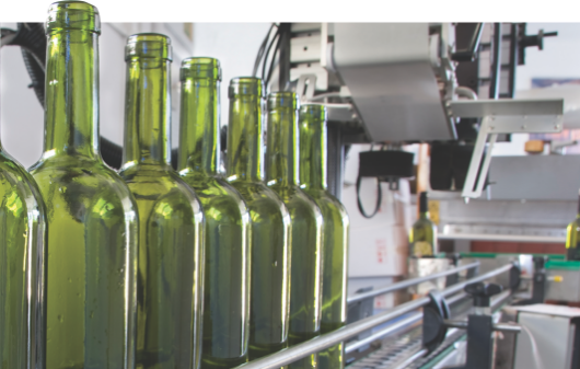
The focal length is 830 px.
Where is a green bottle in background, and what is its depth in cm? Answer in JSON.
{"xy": [263, 221], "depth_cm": 67.5}
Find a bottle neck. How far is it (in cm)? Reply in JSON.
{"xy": [72, 94], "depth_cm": 53.0}
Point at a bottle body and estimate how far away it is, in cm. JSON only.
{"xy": [218, 218], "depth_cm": 62.5}
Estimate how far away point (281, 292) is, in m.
0.674
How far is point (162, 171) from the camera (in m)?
0.584
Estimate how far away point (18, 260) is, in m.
0.498
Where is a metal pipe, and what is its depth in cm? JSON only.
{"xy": [408, 283], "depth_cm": 130.1}
